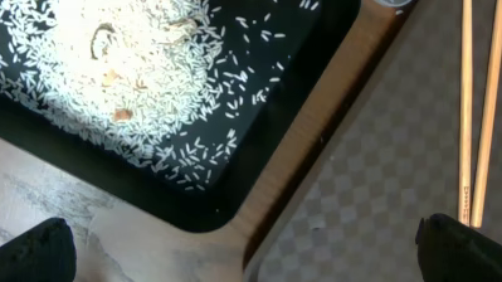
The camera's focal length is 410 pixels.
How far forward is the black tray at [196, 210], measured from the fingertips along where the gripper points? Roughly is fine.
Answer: 135 mm
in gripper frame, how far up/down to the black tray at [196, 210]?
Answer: down: 114 mm
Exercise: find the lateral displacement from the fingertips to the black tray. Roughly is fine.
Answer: left: 30 mm
